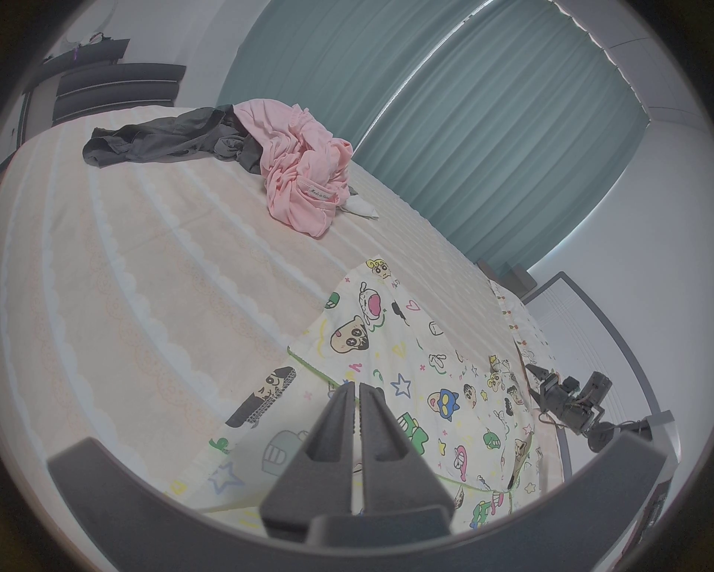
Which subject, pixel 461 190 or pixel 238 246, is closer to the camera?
pixel 238 246

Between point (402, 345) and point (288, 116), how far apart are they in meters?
0.455

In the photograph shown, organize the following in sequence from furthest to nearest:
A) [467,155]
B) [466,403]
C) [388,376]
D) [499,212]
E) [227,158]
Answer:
1. [499,212]
2. [467,155]
3. [227,158]
4. [466,403]
5. [388,376]

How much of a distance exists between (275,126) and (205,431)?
456mm

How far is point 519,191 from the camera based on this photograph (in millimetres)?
1036

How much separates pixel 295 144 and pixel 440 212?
1284 mm

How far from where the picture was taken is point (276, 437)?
111mm

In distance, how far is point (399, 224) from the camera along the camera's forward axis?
0.657 metres

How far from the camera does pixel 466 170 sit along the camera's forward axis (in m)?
1.096

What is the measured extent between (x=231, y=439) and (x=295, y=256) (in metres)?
0.210

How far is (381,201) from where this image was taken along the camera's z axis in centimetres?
73.1

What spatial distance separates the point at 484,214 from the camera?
121.1 cm

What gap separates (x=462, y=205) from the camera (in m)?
1.227

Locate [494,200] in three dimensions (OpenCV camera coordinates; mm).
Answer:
(991, -616, 1138)

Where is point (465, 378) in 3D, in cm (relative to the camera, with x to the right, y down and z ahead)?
(18.3, 15.6, 28.0)

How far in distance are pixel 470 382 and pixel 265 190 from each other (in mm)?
505

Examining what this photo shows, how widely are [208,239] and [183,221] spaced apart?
0.044 m

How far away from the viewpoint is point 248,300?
17.3 centimetres

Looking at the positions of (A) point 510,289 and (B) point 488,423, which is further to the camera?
(A) point 510,289

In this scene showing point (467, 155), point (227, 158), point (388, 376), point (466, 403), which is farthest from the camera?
point (467, 155)

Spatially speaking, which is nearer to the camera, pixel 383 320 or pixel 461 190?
pixel 383 320

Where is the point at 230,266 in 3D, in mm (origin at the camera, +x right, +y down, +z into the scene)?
(-134, -20, 183)

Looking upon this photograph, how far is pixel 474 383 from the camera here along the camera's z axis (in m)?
0.291
